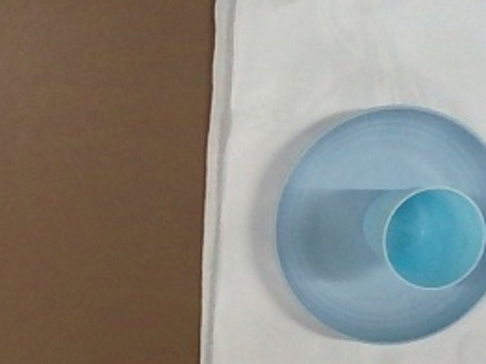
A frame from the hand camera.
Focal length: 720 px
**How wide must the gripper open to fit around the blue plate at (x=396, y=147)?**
20.1 centimeters

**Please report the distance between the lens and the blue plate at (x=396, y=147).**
I'd say 59.7 centimeters.

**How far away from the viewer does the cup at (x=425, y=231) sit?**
Approximately 58.0 centimeters.

